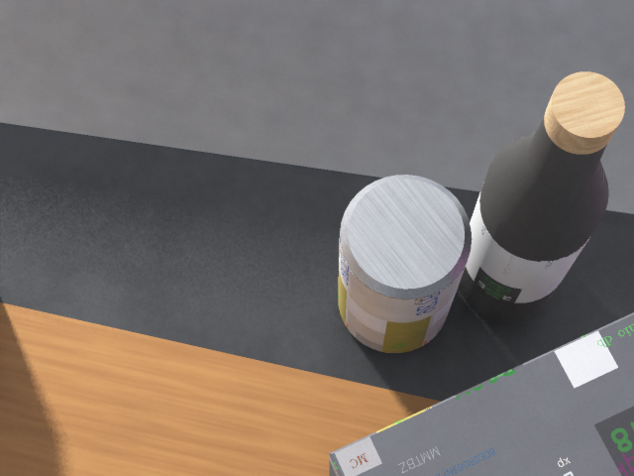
What's the distance from my viewpoint to the bottle @ (542, 201)? Reply in plain English. -> Around 52.0 cm.
Depth check: is the can @ (400, 262) in front of the surface at (528, 120) from the camera's point of view? -> Yes
What is the true 3D distance from the bottle @ (542, 201) to the can @ (400, 262)? Reply in plain English. -> Estimated: 7.8 cm.
Which sits closer to the camera, the surface at (501, 218) or the surface at (548, 410), in this frame? Reply in plain English. -> The nearer one is the surface at (548, 410).
